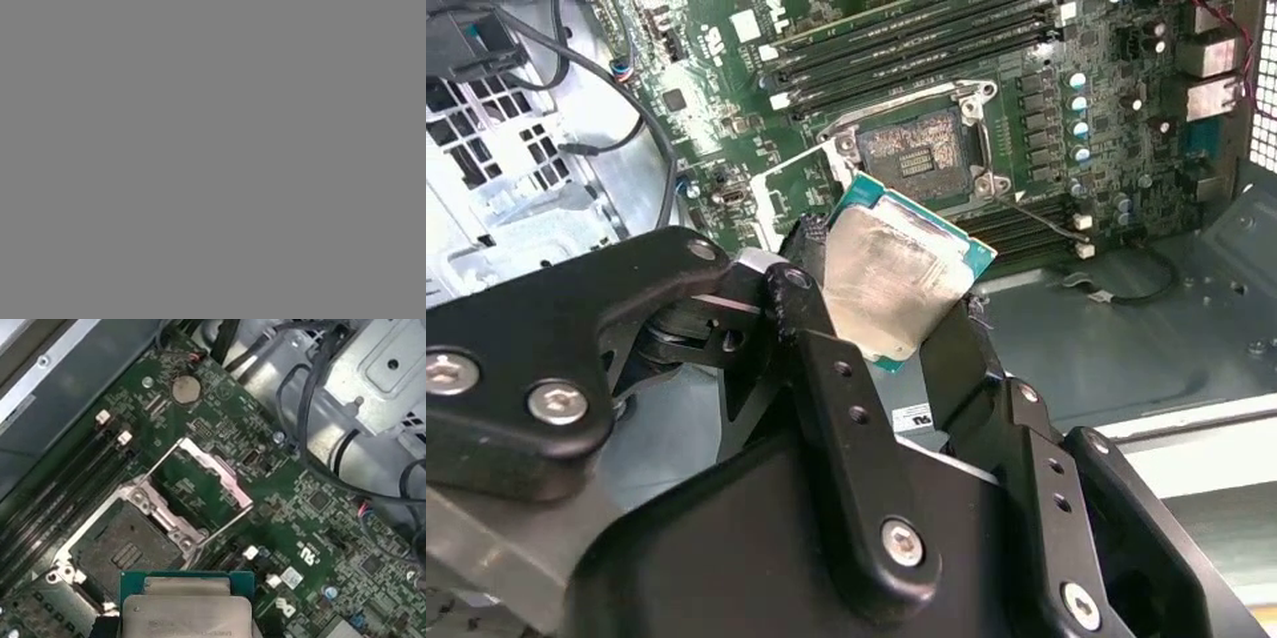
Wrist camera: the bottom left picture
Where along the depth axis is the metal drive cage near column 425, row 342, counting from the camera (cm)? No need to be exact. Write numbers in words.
Twenty-seven centimetres
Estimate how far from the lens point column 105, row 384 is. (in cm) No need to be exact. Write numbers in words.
Thirty-two centimetres
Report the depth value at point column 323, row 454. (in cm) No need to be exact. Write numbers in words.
Thirty-six centimetres
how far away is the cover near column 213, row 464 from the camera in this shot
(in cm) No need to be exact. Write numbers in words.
Thirty-three centimetres
